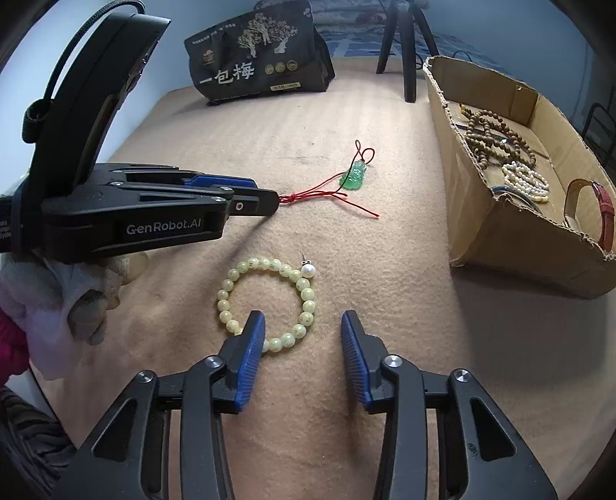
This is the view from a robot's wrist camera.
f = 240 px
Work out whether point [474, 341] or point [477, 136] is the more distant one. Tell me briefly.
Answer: Point [477, 136] is farther.
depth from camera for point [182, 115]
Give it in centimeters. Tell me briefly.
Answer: Around 35.8 cm.
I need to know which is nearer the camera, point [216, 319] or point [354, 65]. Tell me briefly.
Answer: That's point [216, 319].
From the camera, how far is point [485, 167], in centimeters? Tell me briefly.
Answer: Roughly 13.9 cm.
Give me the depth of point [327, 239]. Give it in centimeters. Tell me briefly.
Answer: 15.0 cm or so.
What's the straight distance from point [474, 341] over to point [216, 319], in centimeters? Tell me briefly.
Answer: Roughly 15.3 cm in a straight line.
